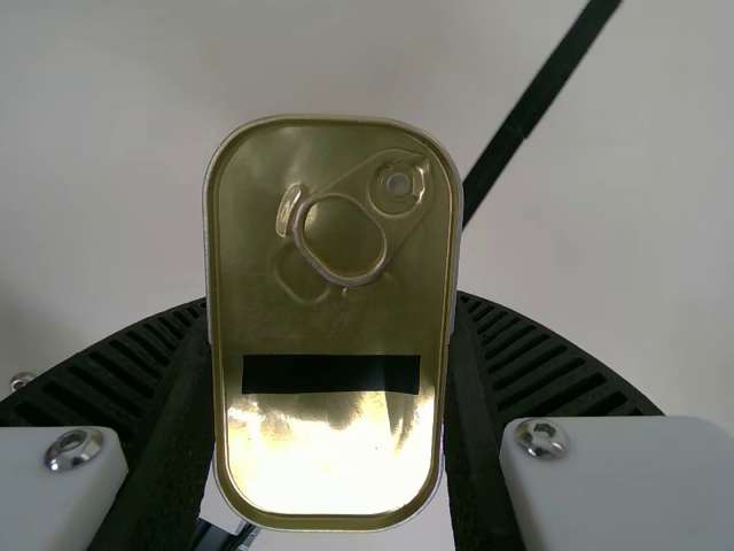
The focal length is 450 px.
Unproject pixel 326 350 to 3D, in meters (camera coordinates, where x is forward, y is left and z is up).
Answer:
(0.101, 0.009, -0.017)

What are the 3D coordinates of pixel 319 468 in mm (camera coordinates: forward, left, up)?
(103, 11, -45)

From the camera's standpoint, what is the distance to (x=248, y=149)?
9.5 cm

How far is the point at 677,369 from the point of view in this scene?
0.325 meters

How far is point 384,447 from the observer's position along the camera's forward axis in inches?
4.08

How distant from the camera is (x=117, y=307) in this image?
0.247 m

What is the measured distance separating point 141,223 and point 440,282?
0.667 ft

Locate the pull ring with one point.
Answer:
(343, 247)

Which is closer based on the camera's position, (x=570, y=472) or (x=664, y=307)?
(x=570, y=472)

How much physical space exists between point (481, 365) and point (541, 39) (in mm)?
265

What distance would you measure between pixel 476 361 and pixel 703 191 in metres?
0.318

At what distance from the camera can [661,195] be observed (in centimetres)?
30.6

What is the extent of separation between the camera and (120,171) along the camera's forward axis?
0.240 meters

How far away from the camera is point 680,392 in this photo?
32.8cm

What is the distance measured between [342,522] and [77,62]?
0.255m

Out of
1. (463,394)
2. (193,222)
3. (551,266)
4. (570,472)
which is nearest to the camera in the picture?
(570,472)

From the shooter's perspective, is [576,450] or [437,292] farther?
[437,292]

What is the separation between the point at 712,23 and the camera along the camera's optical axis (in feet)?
0.981
